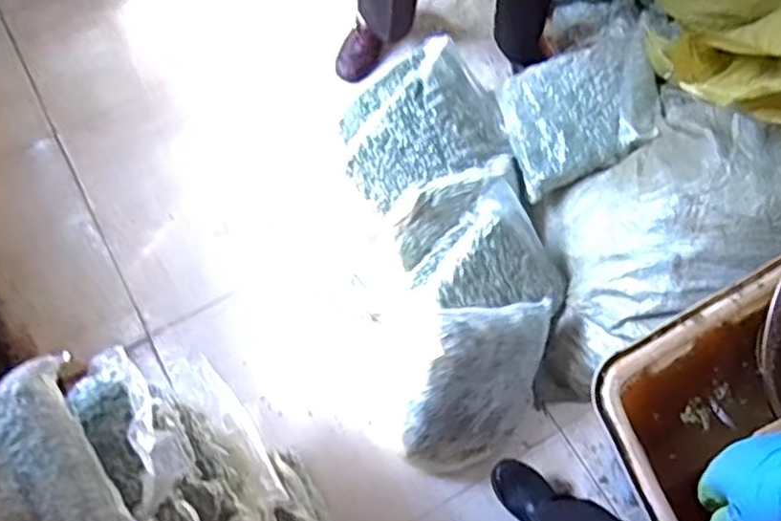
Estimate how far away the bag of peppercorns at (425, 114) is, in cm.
133.5
